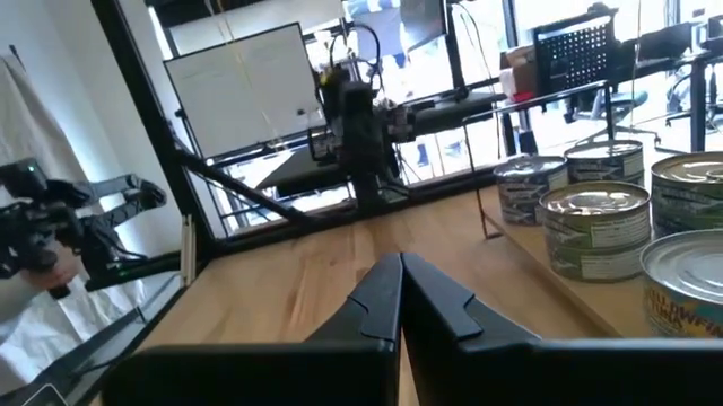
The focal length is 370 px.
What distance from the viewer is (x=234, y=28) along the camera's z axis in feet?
9.332

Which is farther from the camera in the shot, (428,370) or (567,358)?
(428,370)

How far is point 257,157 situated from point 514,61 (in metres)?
1.905

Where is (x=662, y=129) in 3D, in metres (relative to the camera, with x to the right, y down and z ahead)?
(2.345, -0.587, 2.896)

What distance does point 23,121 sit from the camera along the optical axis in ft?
5.794

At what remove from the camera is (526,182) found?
436 mm

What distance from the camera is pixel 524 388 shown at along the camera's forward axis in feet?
0.126

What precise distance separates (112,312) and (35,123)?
3.523ft

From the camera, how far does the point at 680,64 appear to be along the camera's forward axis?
2179mm

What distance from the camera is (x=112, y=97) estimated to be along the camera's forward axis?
2565 millimetres

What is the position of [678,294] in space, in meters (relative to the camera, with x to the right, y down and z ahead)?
(0.167, 0.050, 0.195)

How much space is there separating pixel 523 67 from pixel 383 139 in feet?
6.238

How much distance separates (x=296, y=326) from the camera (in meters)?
0.446

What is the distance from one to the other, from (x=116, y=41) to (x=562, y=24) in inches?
87.04

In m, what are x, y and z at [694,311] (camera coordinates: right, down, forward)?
(0.171, 0.058, 0.191)

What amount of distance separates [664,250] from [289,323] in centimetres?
38.5

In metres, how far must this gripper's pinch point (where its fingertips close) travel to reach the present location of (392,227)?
0.564

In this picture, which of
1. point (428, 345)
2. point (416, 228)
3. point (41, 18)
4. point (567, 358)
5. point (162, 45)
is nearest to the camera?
point (567, 358)

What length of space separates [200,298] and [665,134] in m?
3.512

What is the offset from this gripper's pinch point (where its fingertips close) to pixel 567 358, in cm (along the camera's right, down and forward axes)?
(0.8, -0.4, -7.4)

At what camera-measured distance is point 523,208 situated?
1.454 feet

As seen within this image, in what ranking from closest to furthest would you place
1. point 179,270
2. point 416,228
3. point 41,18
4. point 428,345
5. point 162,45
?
point 428,345 → point 416,228 → point 179,270 → point 41,18 → point 162,45

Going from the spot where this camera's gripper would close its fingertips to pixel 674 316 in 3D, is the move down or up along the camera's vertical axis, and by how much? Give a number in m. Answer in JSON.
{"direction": "down", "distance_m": 0.045}

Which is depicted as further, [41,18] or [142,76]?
[41,18]

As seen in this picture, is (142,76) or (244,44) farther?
(244,44)

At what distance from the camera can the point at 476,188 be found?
29.28 inches

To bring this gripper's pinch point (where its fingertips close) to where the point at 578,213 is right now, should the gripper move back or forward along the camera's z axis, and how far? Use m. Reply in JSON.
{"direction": "forward", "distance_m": 0.197}
